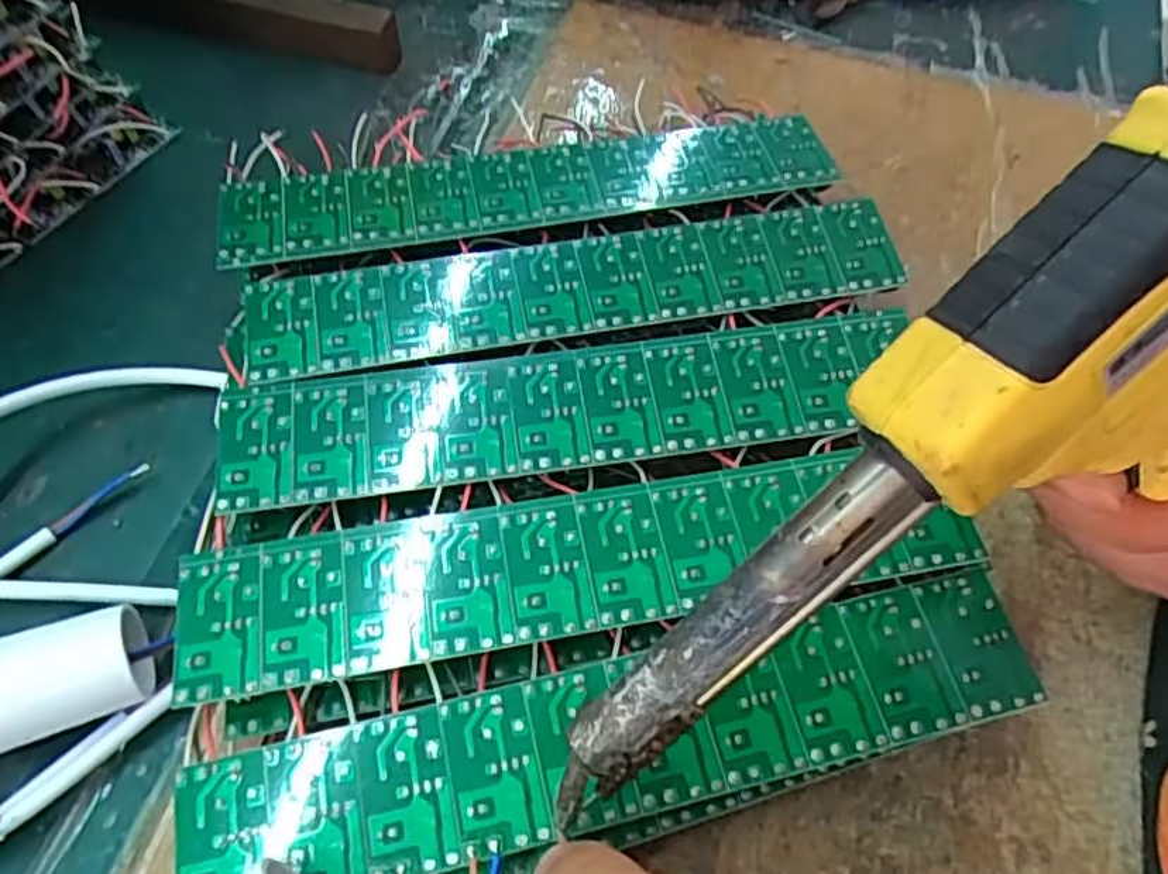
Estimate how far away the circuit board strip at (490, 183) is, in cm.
27.5
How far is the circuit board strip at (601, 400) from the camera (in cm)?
23.5
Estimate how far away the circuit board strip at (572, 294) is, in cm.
25.6
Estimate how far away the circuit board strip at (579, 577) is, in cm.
21.3
